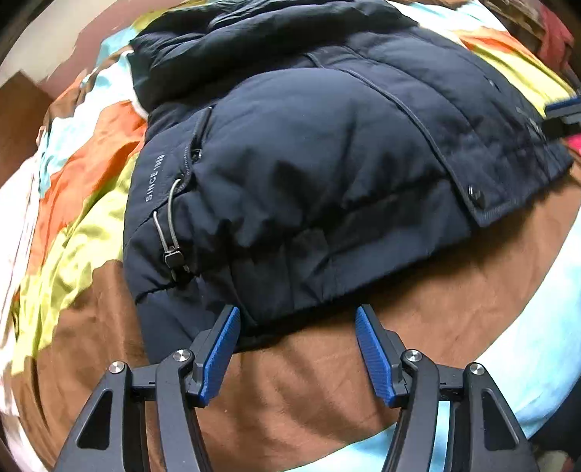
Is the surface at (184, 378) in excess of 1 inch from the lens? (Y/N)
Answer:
Y
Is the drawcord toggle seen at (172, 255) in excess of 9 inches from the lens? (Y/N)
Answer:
N
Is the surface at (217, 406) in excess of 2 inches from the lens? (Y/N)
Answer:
Y
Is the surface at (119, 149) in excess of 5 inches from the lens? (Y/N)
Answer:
Y
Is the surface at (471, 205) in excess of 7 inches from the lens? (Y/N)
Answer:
N
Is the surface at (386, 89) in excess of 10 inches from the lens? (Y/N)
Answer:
N
